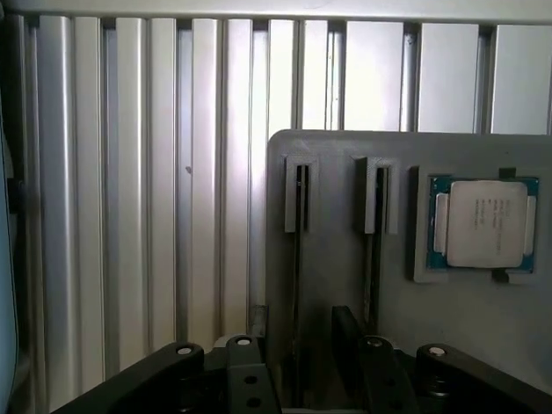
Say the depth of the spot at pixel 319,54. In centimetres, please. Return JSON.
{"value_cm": 18.4}
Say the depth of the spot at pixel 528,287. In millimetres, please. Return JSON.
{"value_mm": 181}
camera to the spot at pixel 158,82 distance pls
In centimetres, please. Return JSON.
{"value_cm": 18.5}
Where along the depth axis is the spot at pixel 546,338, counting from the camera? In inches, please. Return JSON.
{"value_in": 7.2}
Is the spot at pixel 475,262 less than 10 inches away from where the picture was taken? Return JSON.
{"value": true}
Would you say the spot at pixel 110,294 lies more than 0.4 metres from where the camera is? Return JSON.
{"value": false}
